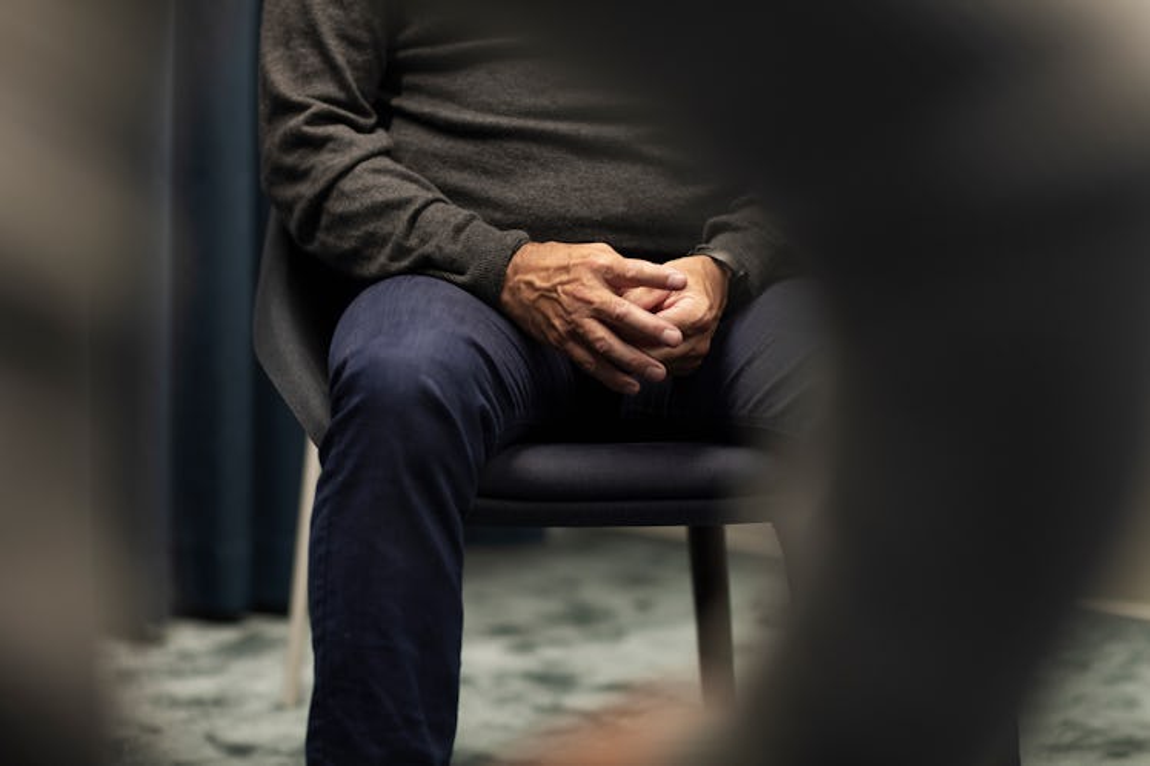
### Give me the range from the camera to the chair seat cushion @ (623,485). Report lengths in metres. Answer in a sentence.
The distance between the camera and the chair seat cushion @ (623,485) comes out to 2.78m.

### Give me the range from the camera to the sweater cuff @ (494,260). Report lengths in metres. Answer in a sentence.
The distance between the camera and the sweater cuff @ (494,260) comes out to 2.84m.

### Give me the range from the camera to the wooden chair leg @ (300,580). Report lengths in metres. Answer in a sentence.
The distance between the camera and the wooden chair leg @ (300,580) comes out to 3.85m.

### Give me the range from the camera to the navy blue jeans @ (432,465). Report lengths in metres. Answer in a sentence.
The distance between the camera and the navy blue jeans @ (432,465) comes out to 2.63m.

